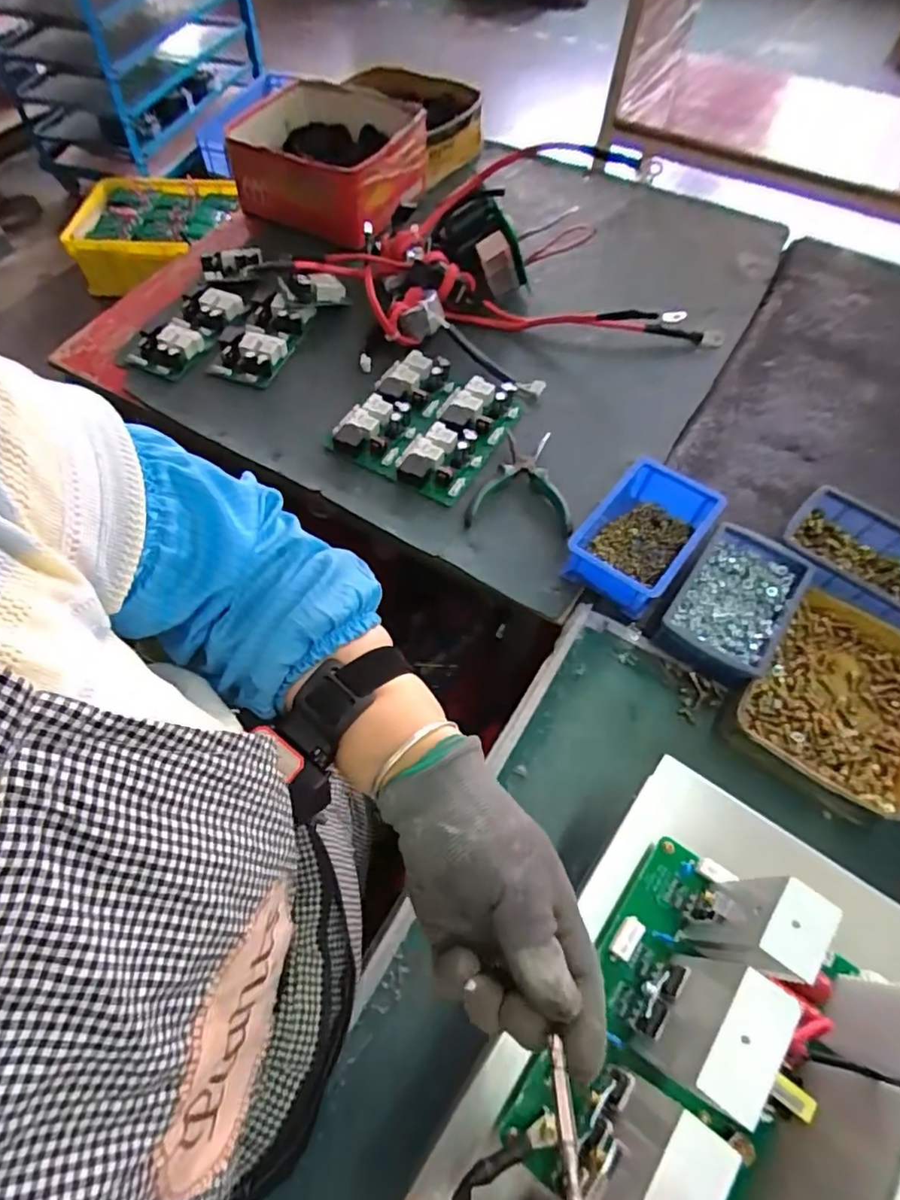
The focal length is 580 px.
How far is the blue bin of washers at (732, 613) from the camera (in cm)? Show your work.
Edges: (776, 542), (705, 674)
True span ≈ 14.6 cm
Span in the image = √((776 - 705)² + (674 - 542)²) = 150 px
Distance from the camera = focal length · true span / span in the image = 580 · 14.6 / 150 = 56.5 cm
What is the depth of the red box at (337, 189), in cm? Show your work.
Edges: (228, 165), (426, 165)
True span ≈ 30.0 cm
Span in the image = 426 - 228 = 198 px
Distance from the camera = focal length · true span / span in the image = 580 · 30.0 / 198 = 87.9 cm
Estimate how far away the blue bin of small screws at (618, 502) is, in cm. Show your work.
Edges: (682, 475), (596, 593)
True span ≈ 15.0 cm
Span in the image = √((682 - 596)² + (593 - 475)²) = 146 px
Distance from the camera = focal length · true span / span in the image = 580 · 15.0 / 146 = 59.6 cm
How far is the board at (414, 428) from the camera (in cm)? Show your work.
Edges: (353, 405), (484, 467)
True span ≈ 17.7 cm
Span in the image = √((484 - 353)² + (467 - 405)²) = 145 px
Distance from the camera = focal length · true span / span in the image = 580 · 17.7 / 145 = 70.8 cm
